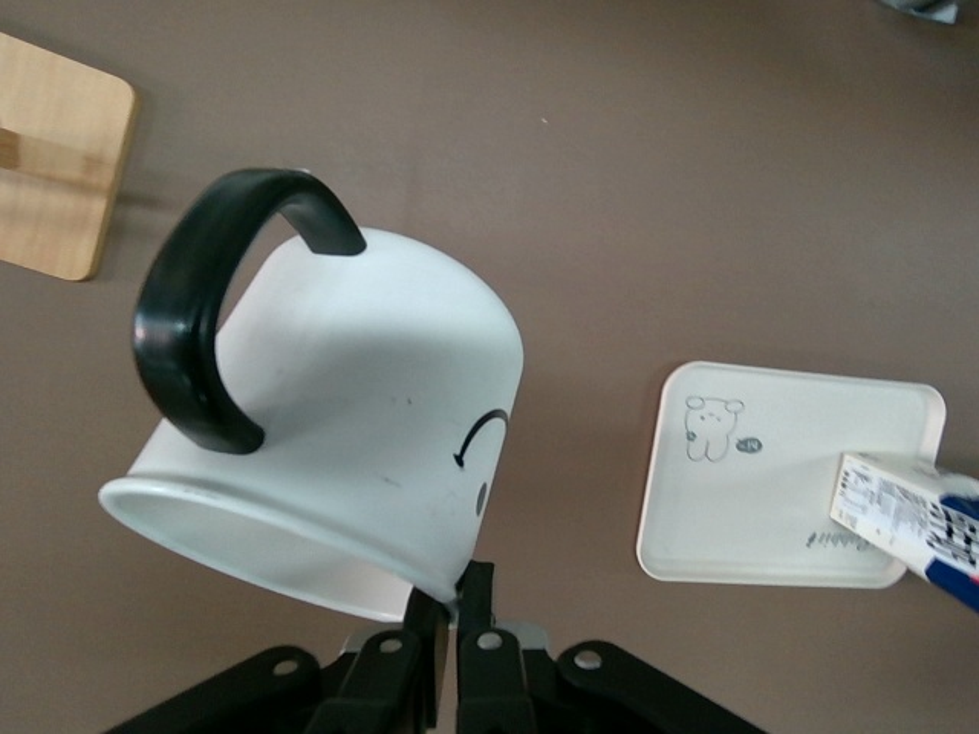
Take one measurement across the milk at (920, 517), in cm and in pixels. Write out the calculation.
Real span ≈ 8.7 cm
Edges: (895, 556), (948, 474)
Span in pixels = √((948 − 895)² + (556 − 474)²) = 98 px
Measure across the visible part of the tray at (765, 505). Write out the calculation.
Real span ≈ 21.9 cm
Edges: (779, 584), (801, 372)
Span in pixels = √((801 − 779)² + (584 − 372)²) = 213 px
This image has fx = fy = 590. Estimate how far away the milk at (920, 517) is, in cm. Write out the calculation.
Distance = focal length × real span / span in pixels = 590 × 8.7 / 98 = 52.4 cm
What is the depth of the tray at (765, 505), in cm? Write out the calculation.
Distance = focal length × real span / span in pixels = 590 × 21.9 / 213 = 60.7 cm
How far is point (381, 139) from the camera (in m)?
0.49
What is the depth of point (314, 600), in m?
0.19
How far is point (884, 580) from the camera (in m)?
0.62
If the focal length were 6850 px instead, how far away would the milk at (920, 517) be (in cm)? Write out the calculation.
Distance = focal length × real span / span in pixels = 6850 × 8.7 / 98 = 608.1 cm
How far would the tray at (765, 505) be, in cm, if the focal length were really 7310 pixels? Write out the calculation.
Distance = focal length × real span / span in pixels = 7310 × 21.9 / 213 = 751.6 cm
